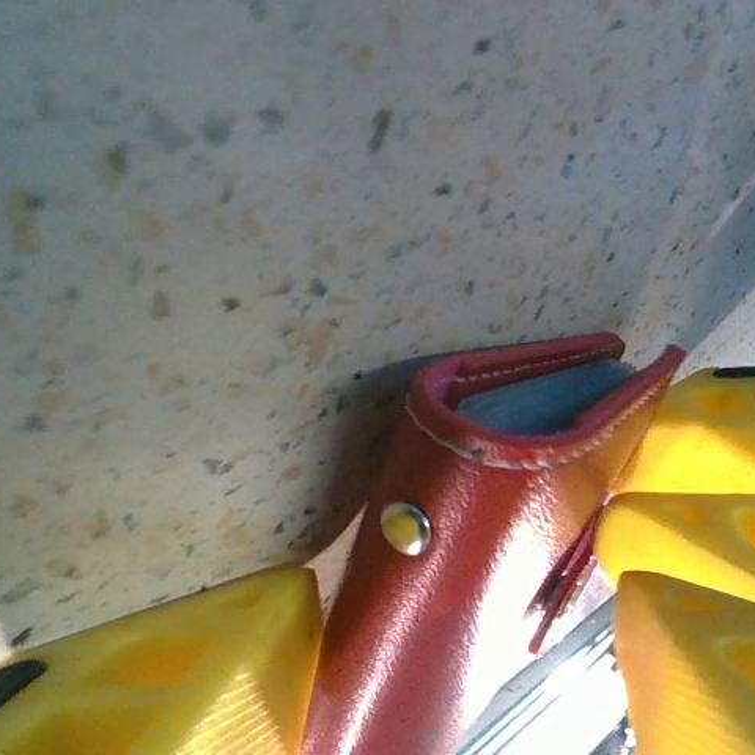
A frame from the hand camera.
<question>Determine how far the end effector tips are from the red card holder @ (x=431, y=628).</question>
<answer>About 0.013 m</answer>
